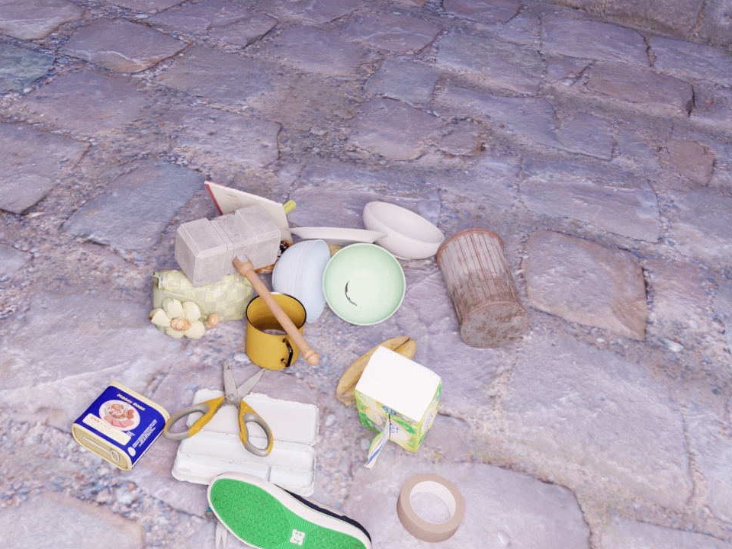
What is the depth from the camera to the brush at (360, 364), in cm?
118.3
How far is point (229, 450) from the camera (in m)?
1.042
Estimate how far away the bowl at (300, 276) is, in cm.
126.3
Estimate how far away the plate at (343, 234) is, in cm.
130.4
